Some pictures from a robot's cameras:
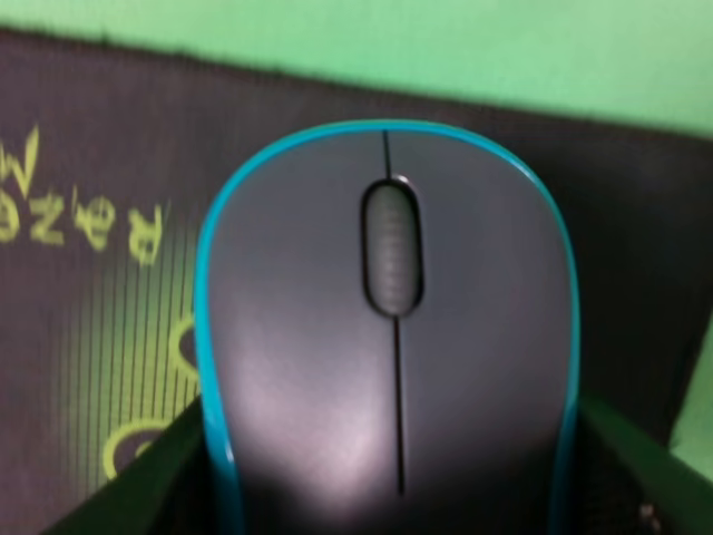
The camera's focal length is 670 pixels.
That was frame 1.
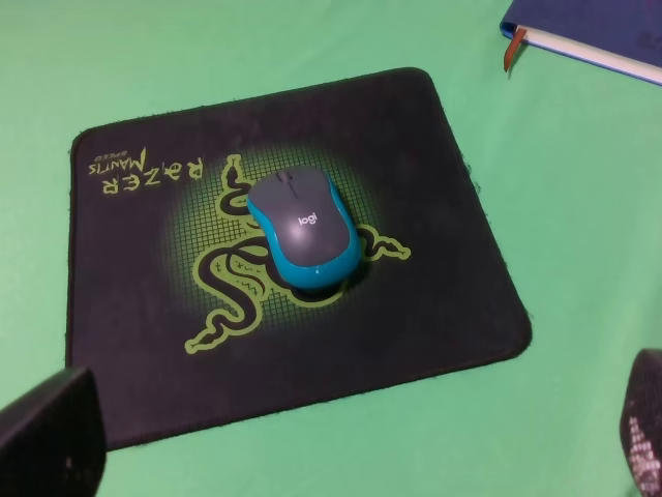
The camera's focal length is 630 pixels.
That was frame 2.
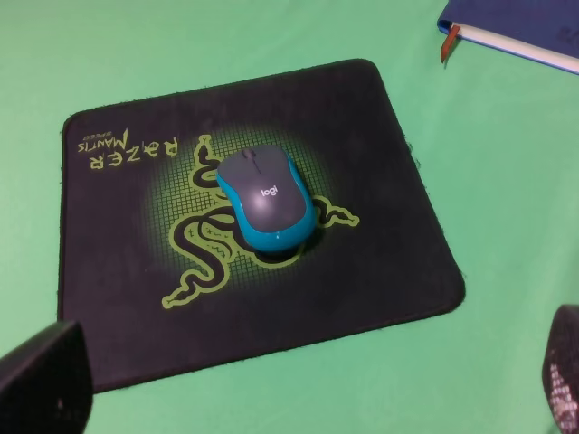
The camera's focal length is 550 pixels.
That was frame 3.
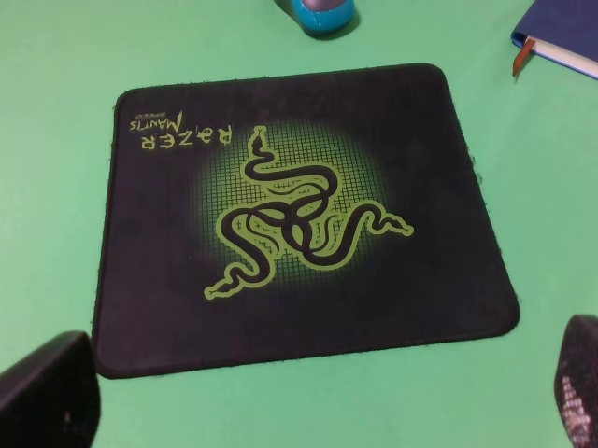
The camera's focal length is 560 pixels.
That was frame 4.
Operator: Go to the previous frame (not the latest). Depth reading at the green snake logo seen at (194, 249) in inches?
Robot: 15.2
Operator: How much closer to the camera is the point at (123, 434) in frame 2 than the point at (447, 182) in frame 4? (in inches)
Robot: 12.2
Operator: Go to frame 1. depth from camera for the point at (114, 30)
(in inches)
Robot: 6.5
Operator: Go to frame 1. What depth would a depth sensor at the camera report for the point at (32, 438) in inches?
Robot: 7.6
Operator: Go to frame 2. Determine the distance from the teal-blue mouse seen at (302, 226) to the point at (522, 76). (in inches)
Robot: 8.5
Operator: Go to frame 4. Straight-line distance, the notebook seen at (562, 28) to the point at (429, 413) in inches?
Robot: 13.0
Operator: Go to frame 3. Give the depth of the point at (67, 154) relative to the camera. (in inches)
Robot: 17.4
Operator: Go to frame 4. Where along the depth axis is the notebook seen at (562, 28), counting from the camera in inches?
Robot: 18.3
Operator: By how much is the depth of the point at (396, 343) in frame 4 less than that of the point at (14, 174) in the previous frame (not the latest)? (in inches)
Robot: 3.5
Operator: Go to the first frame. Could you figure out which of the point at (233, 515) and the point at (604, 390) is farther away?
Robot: point at (604, 390)
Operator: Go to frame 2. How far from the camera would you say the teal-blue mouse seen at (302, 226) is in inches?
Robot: 14.3
